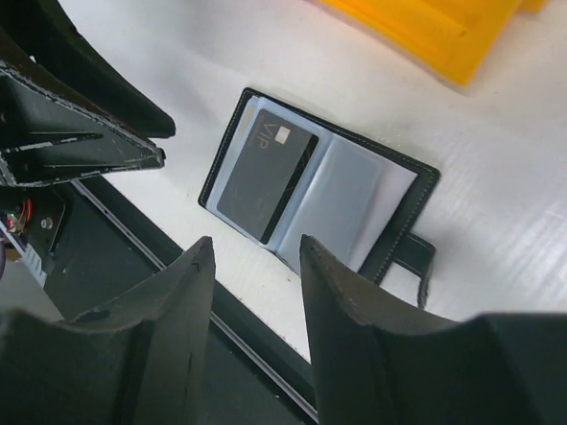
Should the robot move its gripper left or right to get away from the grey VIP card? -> Left
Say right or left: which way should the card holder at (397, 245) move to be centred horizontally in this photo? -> Left
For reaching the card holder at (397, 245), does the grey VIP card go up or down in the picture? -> Down
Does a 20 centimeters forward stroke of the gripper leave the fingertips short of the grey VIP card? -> No
